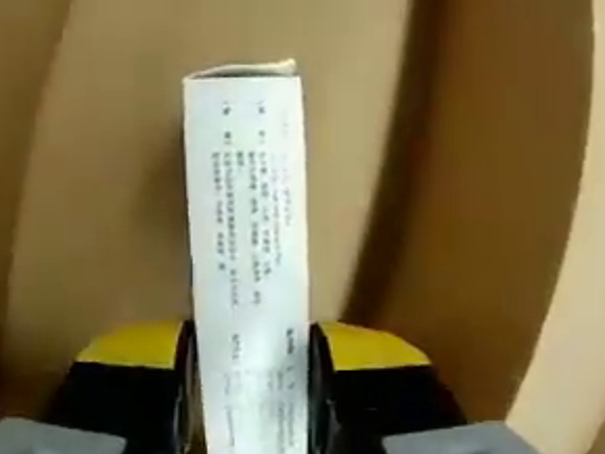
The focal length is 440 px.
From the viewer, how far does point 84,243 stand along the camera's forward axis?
155mm

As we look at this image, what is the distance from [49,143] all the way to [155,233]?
5.5cm

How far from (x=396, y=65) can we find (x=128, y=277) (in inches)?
5.34

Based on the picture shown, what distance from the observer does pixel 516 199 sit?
0.377 ft

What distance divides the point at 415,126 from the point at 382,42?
0.120 feet

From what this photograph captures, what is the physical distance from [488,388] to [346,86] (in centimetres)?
12.0

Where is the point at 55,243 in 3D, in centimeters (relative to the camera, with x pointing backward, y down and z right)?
(-15.3, 1.0, -9.4)

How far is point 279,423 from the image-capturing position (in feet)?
0.362

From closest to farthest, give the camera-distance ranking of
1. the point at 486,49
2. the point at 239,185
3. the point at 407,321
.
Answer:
the point at 239,185 → the point at 486,49 → the point at 407,321

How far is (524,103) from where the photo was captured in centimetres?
11.5

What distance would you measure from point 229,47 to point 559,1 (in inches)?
4.65

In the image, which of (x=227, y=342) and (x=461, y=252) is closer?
(x=227, y=342)

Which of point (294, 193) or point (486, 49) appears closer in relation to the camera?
point (294, 193)

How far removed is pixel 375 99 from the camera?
17.0 cm

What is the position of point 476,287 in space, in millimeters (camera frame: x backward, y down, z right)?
(-125, 20, 52)

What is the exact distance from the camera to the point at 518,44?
0.386 feet

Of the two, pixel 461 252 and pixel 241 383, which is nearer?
pixel 241 383

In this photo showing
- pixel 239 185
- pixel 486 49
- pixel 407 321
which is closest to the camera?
pixel 239 185

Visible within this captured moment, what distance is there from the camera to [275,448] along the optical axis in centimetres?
11.2

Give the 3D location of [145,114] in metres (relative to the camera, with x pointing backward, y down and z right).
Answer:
(-0.152, -0.041, -0.058)

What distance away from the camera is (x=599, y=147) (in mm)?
92

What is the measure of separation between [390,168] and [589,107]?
0.092 m

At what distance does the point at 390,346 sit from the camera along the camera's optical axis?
103 millimetres
